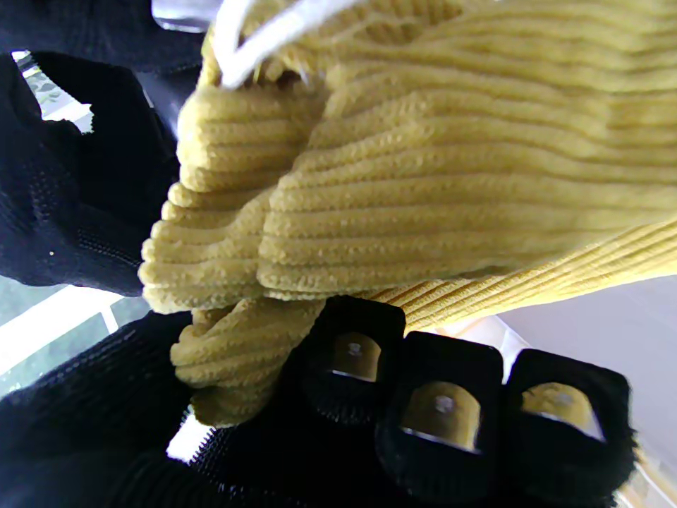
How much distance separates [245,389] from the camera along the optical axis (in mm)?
91

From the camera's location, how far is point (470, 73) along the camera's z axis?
82mm

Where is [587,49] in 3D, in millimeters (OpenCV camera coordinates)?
(52, -43, 85)

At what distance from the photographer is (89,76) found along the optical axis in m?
0.135

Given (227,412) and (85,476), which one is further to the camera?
(227,412)

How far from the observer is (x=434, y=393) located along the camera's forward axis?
0.292 feet

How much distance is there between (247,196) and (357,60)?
1.45 inches

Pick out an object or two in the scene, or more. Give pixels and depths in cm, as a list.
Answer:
- yellow corduroy (441, 183): 8.2 cm

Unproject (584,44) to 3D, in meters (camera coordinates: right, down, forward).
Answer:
(0.052, -0.044, 0.085)

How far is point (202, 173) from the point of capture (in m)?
0.084

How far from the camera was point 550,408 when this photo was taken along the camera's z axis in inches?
3.40

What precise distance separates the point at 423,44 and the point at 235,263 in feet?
0.198

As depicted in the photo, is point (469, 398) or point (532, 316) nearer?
point (469, 398)

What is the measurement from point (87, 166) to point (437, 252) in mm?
121

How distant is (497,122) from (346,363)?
63 mm

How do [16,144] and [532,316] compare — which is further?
[532,316]

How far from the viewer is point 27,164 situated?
0.103 metres

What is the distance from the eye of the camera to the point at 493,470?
79 mm
